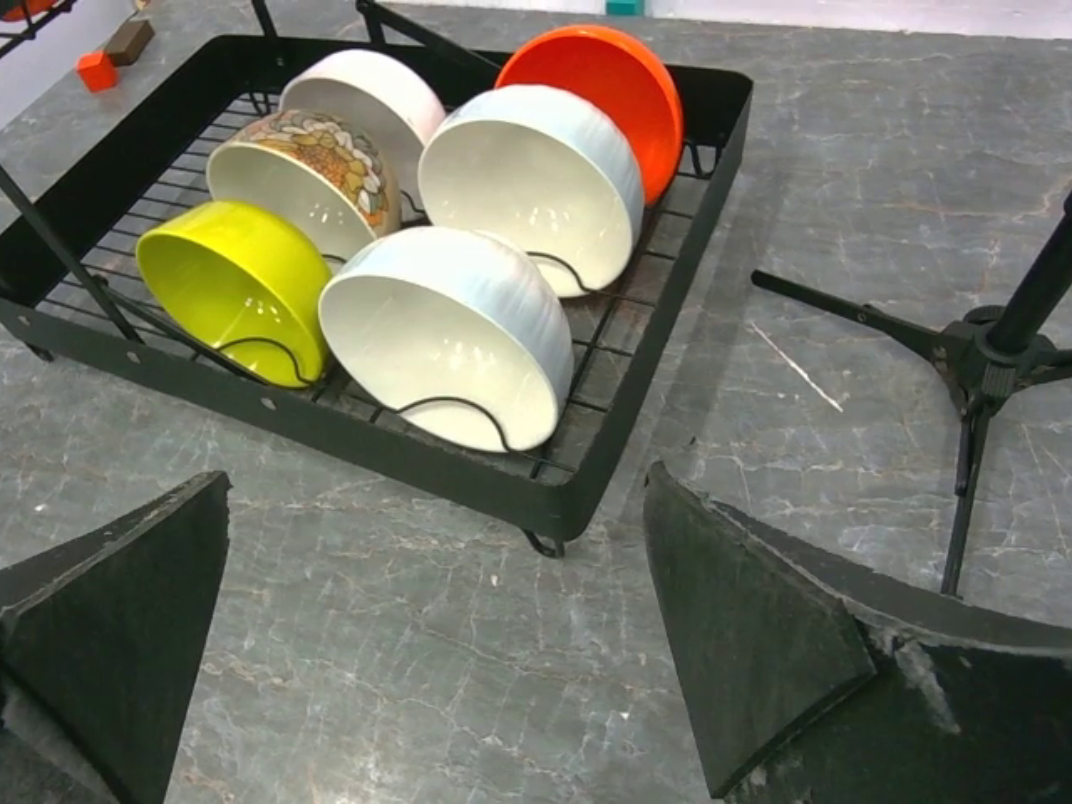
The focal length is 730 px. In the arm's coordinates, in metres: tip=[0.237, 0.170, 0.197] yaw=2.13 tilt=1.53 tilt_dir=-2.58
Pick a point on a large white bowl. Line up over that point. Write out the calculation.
Large white bowl: pixel (359, 84)
Where the gripper would land: (531, 712)
Error right in the image ≈ -0.059 m
Error up in the image ≈ 0.303 m
Image right, in the arm's axes = (cos(yaw), sin(yaw)) = (cos(2.13), sin(2.13)) = (-0.531, 0.848)
Image up, in the arm's axes = (-sin(yaw), cos(yaw)) = (-0.848, -0.531)
Move = error right × image right + error up × image up = -0.059 × (-0.531, 0.848) + 0.303 × (-0.848, -0.531) = (-0.226, -0.211) m
Goal = tip + move = (0.237, 0.170) + (-0.226, -0.211) = (0.011, -0.041) m
Length of the move = √((-0.226)² + (-0.211)²) = 0.309 m
Lined up before moving (within 0.02 m)? 0.309 ≥ 0.02, so no
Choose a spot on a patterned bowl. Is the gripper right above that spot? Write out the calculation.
Patterned bowl: pixel (300, 166)
Where the gripper would land: (531, 712)
Error right in the image ≈ -0.086 m
Error up in the image ≈ 0.236 m
Image right, in the arm's axes = (cos(yaw), sin(yaw)) = (cos(2.13), sin(2.13)) = (-0.531, 0.848)
Image up, in the arm's axes = (-sin(yaw), cos(yaw)) = (-0.848, -0.531)
Move = error right × image right + error up × image up = -0.086 × (-0.531, 0.848) + 0.236 × (-0.848, -0.531) = (-0.154, -0.198) m
Goal = tip + move = (0.237, 0.170) + (-0.154, -0.198) = (0.083, -0.028) m
Length of the move = √((-0.154)² + (-0.198)²) = 0.251 m
Lined up (within 0.02 m)? 0.251 ≥ 0.02, so no
